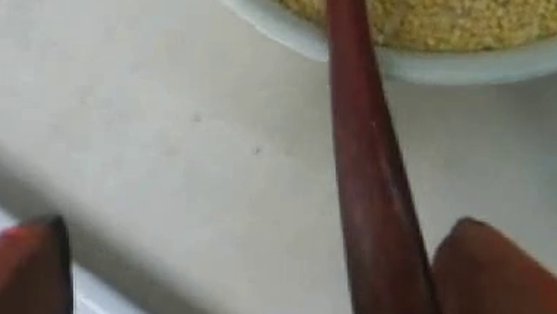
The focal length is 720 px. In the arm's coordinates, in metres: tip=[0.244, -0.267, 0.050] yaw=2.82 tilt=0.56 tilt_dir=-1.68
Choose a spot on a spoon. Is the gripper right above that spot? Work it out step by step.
Spoon: pixel (367, 154)
Spot straight below the gripper: (292, 250)
Offset right in the image ~ 0.017 m
Offset up in the image ~ 0.017 m
Image right, in the arm's axes = (cos(yaw), sin(yaw)) = (cos(2.82), sin(2.82)) = (-0.949, 0.316)
Image up, in the arm's axes = (-sin(yaw), cos(yaw)) = (-0.316, -0.949)
Move = offset right * image right + offset up * image up = 0.017 * (-0.949, 0.316) + 0.017 * (-0.316, -0.949) = (-0.022, -0.011) m
Target = tip + move = (0.244, -0.267) + (-0.022, -0.011) = (0.222, -0.278) m
Distance to move = sqrt((-0.022)**2 + (-0.011)**2) = 0.025 m
Lined up (within 0.02 m)? 0.025 >= 0.02, so no
